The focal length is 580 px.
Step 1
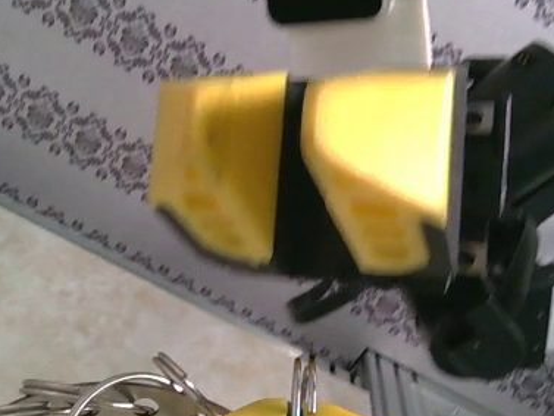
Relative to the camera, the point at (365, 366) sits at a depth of 0.735 meters.
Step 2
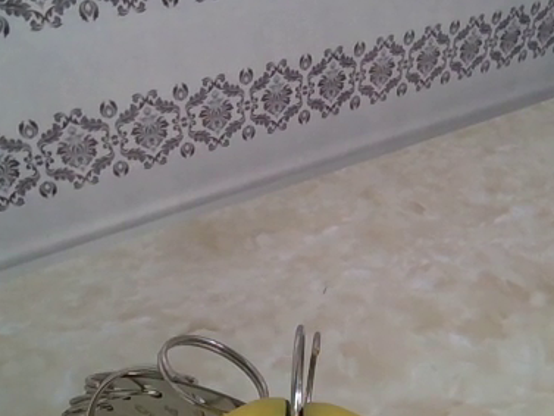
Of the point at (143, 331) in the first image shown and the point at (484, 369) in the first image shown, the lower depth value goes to the point at (484, 369) in the first image shown.
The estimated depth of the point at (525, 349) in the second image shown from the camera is 0.396 meters.
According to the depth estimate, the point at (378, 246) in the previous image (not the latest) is 0.145 meters from the camera.
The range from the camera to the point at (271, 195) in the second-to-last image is 0.167 meters.
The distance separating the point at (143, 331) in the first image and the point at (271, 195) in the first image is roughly 0.439 meters.
